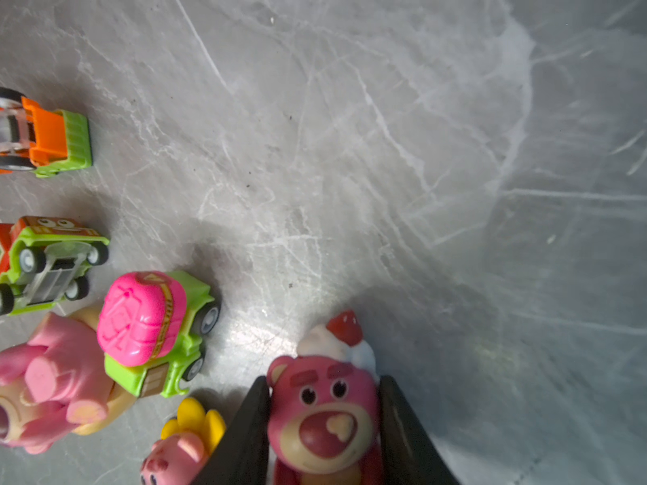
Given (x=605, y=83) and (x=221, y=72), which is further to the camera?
(x=221, y=72)

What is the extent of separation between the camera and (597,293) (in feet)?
0.284

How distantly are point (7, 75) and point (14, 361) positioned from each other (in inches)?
5.81

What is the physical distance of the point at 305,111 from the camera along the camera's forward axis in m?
0.107

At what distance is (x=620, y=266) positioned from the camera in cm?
8.4

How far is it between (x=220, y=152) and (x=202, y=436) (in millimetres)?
113

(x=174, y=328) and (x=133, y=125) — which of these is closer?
(x=174, y=328)

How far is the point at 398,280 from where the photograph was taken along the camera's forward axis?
10.3cm

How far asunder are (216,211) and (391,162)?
0.254 feet

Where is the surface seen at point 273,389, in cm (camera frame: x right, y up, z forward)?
(-1.6, -4.3, 8.7)

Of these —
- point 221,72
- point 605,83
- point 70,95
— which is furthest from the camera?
point 70,95

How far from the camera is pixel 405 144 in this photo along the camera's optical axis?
0.098m

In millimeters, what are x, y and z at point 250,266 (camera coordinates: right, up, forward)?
(-32, -9, 119)

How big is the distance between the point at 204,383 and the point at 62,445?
11.0cm

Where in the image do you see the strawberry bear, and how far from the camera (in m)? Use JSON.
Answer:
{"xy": [325, 415], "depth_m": 0.078}

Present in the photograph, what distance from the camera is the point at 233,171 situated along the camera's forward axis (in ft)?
0.386

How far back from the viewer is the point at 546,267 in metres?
0.090

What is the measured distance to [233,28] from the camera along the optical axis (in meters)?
0.113
